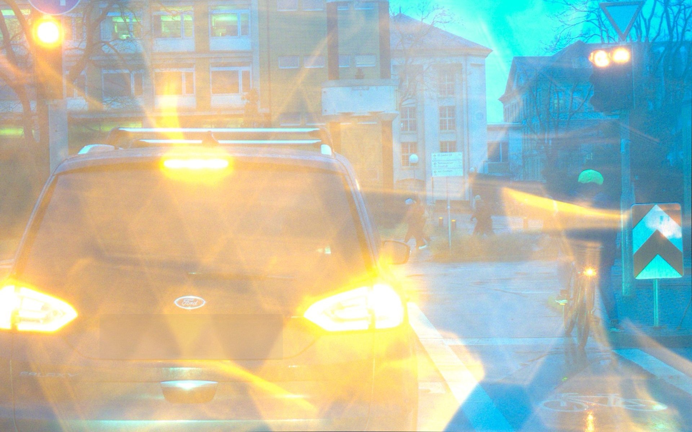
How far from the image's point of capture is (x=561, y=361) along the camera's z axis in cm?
1248

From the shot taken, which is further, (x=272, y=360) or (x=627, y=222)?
(x=627, y=222)

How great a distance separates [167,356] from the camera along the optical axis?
4712 millimetres

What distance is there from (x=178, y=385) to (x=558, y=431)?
27.4 feet

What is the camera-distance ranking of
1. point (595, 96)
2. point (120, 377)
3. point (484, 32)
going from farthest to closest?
point (484, 32), point (595, 96), point (120, 377)

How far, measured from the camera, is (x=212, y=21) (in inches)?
502

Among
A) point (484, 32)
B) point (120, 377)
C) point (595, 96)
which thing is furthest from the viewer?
point (484, 32)

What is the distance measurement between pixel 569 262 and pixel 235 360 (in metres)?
8.29

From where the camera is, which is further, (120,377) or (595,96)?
(595,96)

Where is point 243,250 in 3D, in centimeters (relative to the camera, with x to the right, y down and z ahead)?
(-39, 15, 475)

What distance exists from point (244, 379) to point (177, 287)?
1.42ft

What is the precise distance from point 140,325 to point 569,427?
839 cm

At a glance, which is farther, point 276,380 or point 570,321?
point 570,321

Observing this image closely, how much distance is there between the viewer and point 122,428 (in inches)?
182

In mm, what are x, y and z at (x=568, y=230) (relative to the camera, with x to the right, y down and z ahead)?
(2275, 186, 12493)

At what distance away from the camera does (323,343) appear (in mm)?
4708

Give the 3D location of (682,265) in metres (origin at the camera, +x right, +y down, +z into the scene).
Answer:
(3.39, 0.54, 12.38)

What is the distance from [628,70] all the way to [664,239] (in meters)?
1.72

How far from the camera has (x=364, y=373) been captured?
4742 mm

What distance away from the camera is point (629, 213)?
12.4 meters

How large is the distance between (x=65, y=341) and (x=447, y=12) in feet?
37.9

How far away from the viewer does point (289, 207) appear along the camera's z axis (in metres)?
4.75

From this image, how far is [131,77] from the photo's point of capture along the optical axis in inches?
503
